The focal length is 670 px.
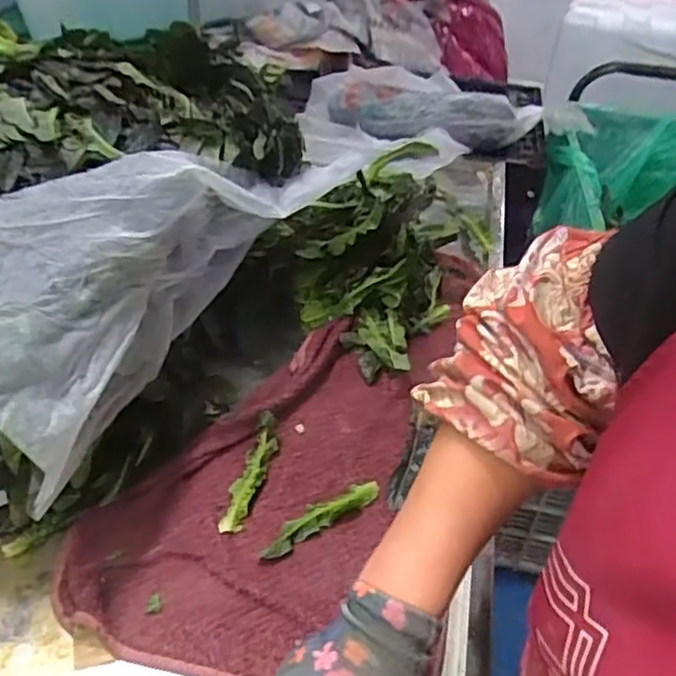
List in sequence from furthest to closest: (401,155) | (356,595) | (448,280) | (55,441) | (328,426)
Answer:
(401,155)
(448,280)
(328,426)
(55,441)
(356,595)

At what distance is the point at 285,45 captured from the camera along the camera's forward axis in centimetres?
118.0

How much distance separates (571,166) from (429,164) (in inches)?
8.86

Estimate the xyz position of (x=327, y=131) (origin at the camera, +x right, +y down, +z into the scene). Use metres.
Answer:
(-0.018, -0.332, 1.070)

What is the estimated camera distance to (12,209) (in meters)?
0.458

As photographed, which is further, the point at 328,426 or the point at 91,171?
the point at 328,426

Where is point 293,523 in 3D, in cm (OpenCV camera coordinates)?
(-3.6, 15.3, 54.8)

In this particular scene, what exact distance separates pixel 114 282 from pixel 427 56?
1.134 metres

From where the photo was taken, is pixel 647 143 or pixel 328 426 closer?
pixel 328 426

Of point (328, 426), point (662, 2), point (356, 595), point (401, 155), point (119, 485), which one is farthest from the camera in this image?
point (662, 2)

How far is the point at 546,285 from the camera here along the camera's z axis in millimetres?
375

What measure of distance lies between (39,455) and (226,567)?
0.582 feet

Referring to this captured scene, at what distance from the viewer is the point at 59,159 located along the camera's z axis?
1.669 ft

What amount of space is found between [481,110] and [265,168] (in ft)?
1.907

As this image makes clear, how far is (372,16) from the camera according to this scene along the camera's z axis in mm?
1315

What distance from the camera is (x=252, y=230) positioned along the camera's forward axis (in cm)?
66.3

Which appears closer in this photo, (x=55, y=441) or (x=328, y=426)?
(x=55, y=441)

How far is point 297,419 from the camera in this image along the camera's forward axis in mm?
652

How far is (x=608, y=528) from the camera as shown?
261 mm

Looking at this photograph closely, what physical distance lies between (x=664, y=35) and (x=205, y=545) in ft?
4.922

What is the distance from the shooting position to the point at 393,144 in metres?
1.043

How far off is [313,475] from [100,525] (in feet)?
0.600

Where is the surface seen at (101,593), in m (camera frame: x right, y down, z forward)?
(-0.176, 0.190, 0.494)
